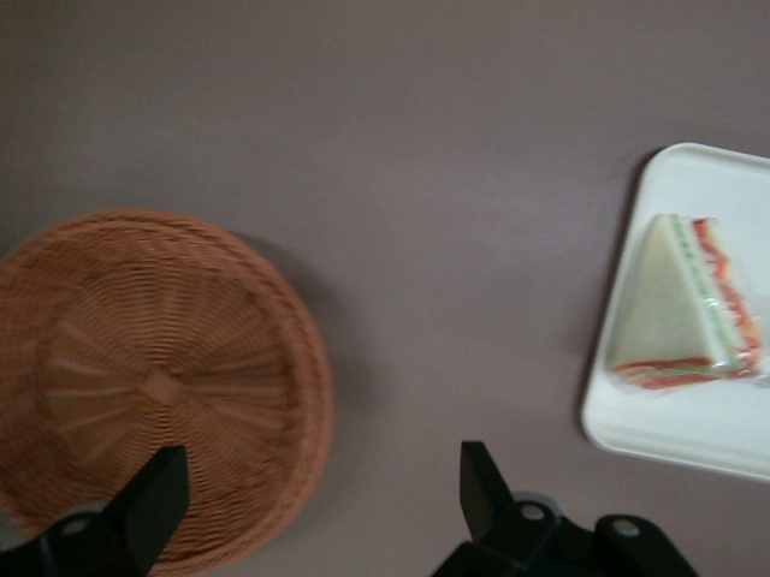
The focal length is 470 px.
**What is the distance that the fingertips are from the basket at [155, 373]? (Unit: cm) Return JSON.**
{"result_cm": 30.5}

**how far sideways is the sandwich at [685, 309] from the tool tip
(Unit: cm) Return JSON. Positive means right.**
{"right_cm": 23.8}

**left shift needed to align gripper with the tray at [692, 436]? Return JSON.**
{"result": false}

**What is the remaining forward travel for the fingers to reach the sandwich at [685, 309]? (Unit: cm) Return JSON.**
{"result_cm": 19.0}

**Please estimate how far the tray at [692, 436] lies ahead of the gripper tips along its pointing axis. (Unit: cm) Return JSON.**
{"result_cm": 23.0}

